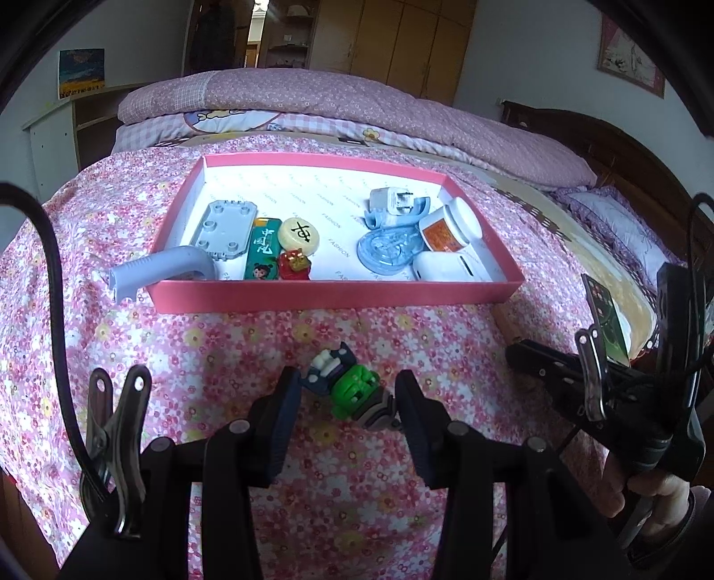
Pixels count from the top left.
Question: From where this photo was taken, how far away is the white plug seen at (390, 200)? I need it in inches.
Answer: I'd say 8.8 in.

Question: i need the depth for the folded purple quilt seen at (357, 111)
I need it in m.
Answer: It's about 0.621 m away.

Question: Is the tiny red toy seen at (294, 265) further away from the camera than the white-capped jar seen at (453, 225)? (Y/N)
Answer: N

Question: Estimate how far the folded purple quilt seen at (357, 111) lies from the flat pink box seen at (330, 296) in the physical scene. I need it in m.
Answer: Approximately 0.702 m.

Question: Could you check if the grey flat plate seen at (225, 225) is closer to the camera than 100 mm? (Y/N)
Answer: N

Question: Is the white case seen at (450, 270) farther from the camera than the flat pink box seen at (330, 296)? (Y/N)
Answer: Y

